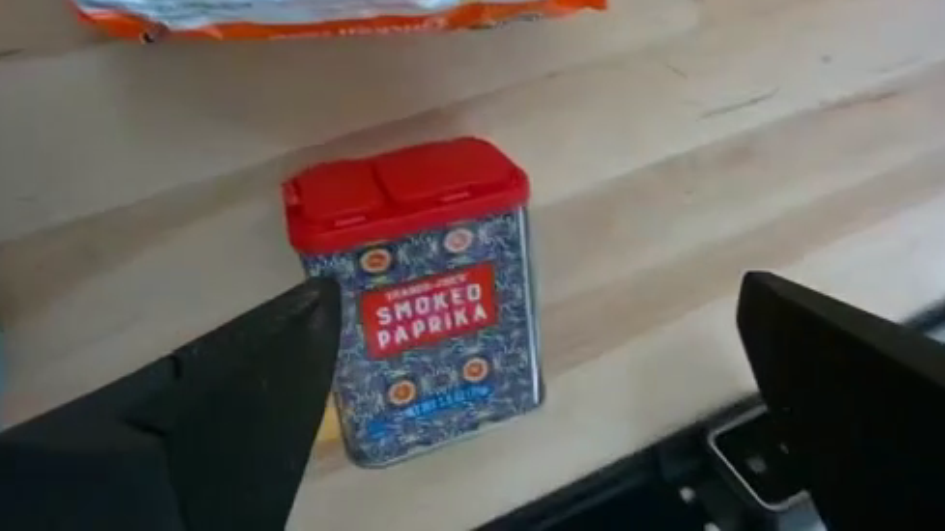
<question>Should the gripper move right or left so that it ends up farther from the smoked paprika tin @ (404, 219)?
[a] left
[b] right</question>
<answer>[b] right</answer>
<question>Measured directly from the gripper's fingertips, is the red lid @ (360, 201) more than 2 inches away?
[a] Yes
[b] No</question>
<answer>[a] Yes</answer>
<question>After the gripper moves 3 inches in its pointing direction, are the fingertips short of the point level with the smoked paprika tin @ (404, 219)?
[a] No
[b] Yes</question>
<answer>[a] No</answer>
